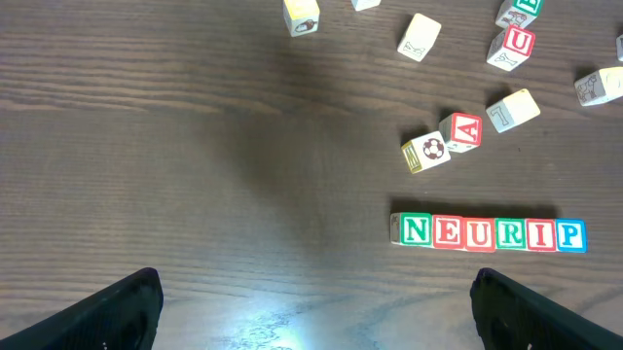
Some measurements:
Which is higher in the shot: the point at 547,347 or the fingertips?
The fingertips.

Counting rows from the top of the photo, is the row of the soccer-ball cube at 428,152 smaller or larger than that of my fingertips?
Smaller.

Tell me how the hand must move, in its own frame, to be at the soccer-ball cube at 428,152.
0.108 meters right; 0.039 meters down; 0.206 meters forward.

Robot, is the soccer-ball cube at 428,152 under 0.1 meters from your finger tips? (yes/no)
No.

